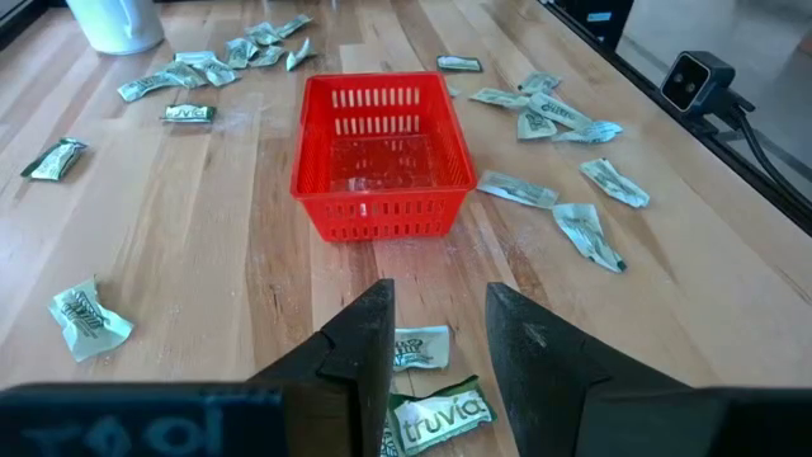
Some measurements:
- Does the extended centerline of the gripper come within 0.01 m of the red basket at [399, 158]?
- Nope.
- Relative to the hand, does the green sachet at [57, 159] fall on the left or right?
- Left.
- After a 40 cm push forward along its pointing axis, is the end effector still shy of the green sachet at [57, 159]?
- Nope.
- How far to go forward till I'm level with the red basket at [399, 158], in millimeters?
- 261 mm.
